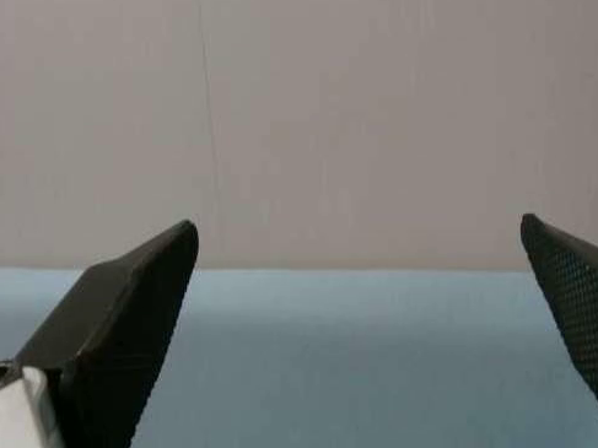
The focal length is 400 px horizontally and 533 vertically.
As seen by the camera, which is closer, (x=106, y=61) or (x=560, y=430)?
(x=560, y=430)

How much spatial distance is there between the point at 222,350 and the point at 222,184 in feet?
0.705

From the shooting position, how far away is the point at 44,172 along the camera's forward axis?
815 mm

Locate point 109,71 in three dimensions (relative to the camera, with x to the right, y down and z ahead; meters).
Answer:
(-0.333, -0.202, 0.727)

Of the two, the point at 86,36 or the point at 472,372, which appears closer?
the point at 472,372

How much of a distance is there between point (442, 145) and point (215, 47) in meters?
0.375

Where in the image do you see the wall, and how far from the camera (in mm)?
[354, 97], 588 mm

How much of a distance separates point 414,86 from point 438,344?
0.877 feet

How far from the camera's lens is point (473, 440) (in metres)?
0.464

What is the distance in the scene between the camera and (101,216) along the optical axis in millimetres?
789

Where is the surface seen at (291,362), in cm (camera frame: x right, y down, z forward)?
(-0.9, 14.5, 55.2)

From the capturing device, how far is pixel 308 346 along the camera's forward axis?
1.780 feet

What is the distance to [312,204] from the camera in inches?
25.19

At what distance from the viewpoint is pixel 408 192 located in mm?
580

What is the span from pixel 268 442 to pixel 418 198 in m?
0.346

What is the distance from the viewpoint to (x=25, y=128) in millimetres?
813

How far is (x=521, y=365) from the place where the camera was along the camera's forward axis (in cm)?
43.8

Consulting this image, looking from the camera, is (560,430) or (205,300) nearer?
(560,430)
